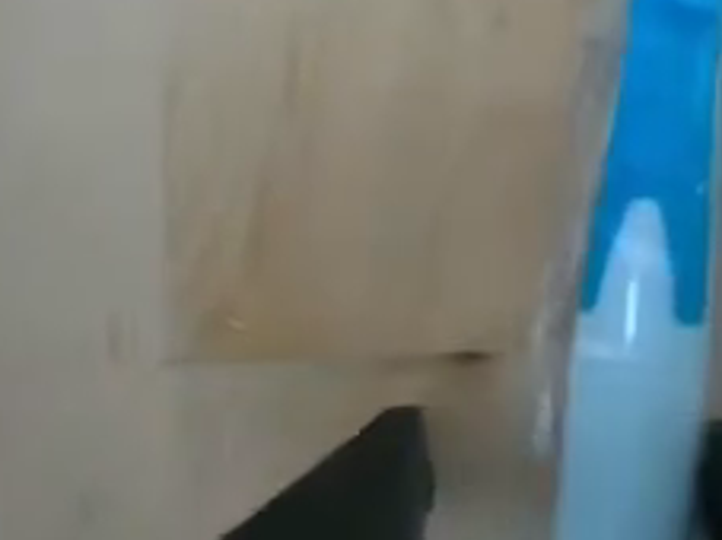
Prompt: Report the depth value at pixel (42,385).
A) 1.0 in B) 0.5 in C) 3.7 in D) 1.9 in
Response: C) 3.7 in

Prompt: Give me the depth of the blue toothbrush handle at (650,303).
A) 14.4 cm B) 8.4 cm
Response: B) 8.4 cm

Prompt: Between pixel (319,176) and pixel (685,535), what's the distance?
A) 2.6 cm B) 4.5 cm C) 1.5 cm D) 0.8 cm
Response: B) 4.5 cm

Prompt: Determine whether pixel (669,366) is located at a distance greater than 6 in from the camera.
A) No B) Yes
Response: A) No

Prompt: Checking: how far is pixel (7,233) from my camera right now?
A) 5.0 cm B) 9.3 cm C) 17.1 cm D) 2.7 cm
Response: B) 9.3 cm

